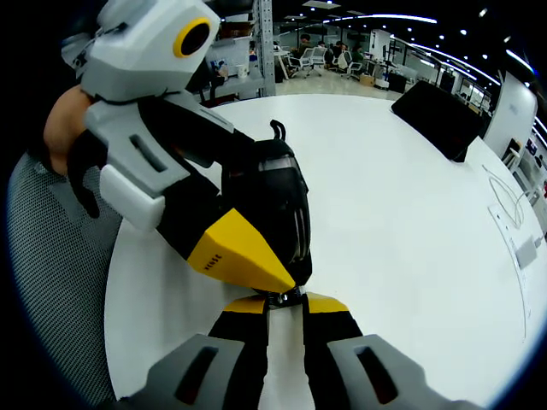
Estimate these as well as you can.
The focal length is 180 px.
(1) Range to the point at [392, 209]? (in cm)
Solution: Approximately 17.1 centimeters
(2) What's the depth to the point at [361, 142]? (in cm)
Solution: Approximately 25.5 centimeters
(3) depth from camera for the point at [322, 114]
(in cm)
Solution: Approximately 31.9 centimeters
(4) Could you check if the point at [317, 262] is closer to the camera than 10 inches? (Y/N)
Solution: Y
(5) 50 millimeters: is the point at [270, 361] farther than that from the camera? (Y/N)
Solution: Y
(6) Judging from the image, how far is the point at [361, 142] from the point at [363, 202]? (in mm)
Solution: Approximately 131 millimeters
